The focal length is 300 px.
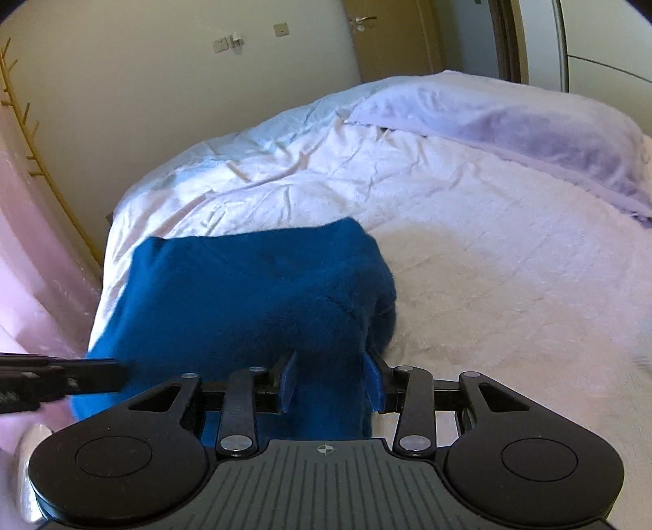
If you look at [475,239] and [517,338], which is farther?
[475,239]

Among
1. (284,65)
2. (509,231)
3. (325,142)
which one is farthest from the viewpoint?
(284,65)

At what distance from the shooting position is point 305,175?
51.8 cm

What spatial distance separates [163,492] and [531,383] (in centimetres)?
23.6

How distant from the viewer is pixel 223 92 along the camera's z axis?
53.83 inches

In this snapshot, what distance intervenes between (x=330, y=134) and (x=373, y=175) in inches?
10.27

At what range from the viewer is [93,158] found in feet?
3.474

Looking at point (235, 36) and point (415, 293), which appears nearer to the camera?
point (415, 293)

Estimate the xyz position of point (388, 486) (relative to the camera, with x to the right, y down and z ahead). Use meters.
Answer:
(0.011, 0.036, 0.044)

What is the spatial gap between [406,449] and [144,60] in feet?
5.806

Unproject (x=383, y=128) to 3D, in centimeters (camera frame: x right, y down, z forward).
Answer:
(12.6, -35.5, 62.3)

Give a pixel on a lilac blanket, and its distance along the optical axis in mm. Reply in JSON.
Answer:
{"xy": [549, 135], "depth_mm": 376}

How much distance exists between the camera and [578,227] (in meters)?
0.293

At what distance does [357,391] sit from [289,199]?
0.373 metres

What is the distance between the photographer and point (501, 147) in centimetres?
46.0

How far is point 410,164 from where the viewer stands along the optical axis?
1.560 feet

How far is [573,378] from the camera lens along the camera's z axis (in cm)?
17.1

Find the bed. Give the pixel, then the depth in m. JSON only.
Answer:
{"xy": [509, 265], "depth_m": 0.274}

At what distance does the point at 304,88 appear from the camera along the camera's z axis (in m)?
1.612

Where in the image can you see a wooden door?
[390,36]
